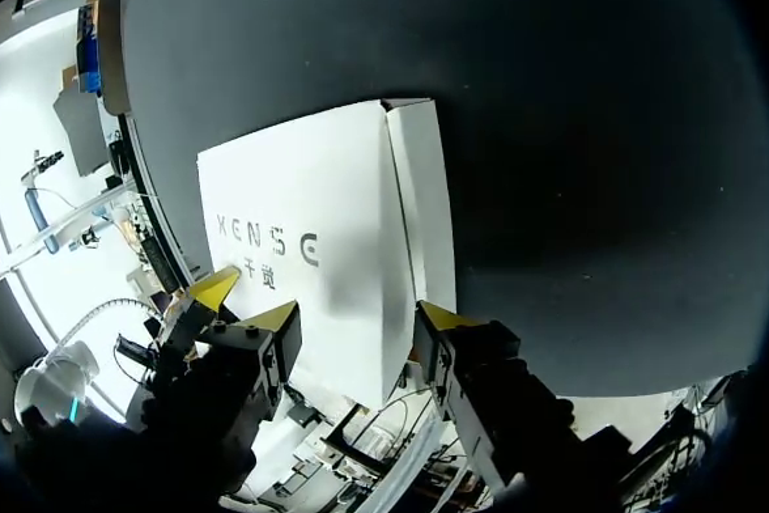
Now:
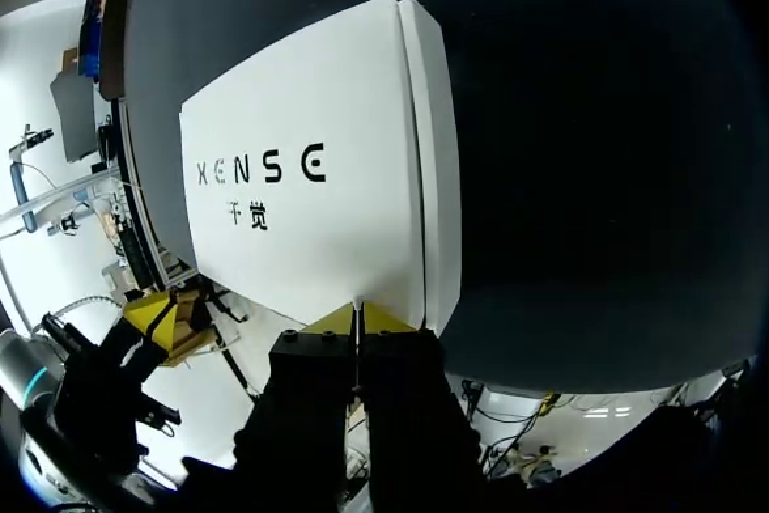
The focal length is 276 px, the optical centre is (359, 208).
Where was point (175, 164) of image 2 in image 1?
[194, 191]
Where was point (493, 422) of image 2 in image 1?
hidden
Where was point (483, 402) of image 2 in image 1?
hidden
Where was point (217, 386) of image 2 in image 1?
hidden
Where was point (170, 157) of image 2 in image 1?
[188, 184]
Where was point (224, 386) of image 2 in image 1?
hidden
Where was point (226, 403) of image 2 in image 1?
hidden
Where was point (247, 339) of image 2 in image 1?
hidden
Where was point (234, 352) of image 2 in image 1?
hidden
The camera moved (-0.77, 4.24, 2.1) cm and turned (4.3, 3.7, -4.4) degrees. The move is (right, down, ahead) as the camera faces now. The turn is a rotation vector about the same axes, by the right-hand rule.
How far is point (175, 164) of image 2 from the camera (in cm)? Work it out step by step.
Match in image 1: (194, 191)
Lens distortion: too large to triangulate
Depth ≈ 31.5 cm
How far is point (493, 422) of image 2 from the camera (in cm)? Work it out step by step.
Match in image 1: hidden, so can't triangulate
Depth ≈ 68.0 cm
